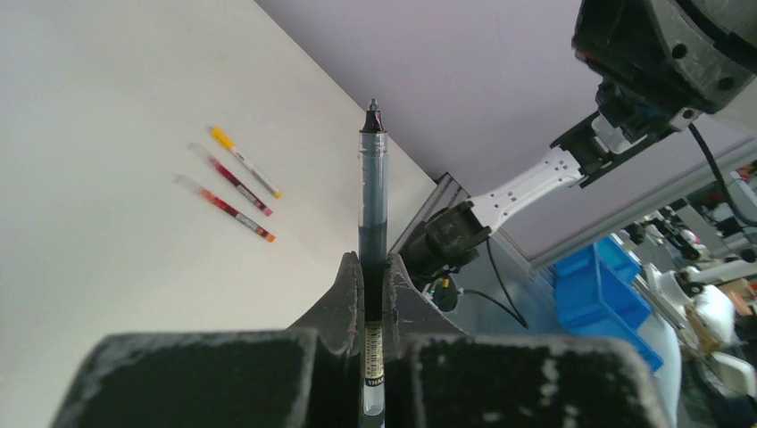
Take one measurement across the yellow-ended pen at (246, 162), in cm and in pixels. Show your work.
Real size ≈ 14.4 cm
Edge pixels: (211, 127), (280, 196)
Apparent size = √((280 − 211)² + (196 − 127)²) = 98 px
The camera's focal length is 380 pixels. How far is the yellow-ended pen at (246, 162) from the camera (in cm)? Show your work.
Distance = focal length × real size / apparent size = 380 × 14.4 / 98 = 55.8 cm
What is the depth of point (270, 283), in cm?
49.2
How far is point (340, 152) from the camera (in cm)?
71.8
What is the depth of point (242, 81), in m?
0.667
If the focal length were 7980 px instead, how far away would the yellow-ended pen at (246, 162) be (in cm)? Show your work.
Distance = focal length × real size / apparent size = 7980 × 14.4 / 98 = 1172.6 cm
